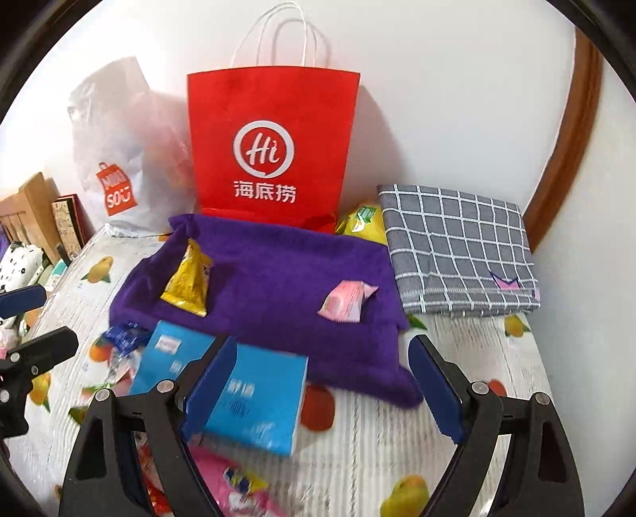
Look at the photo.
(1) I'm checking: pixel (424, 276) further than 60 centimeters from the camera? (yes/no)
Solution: no
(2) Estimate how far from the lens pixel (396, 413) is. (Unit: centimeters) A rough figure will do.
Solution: Close to 22 centimeters.
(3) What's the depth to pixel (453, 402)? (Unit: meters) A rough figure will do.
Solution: Depth: 0.06 meters.
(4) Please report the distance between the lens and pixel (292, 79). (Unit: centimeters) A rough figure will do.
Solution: Pixel (292, 79) sits about 22 centimeters away.
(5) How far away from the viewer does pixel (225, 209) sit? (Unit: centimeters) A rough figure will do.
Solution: Close to 36 centimeters.
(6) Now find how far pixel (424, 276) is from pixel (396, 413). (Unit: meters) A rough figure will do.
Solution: approx 0.19 meters
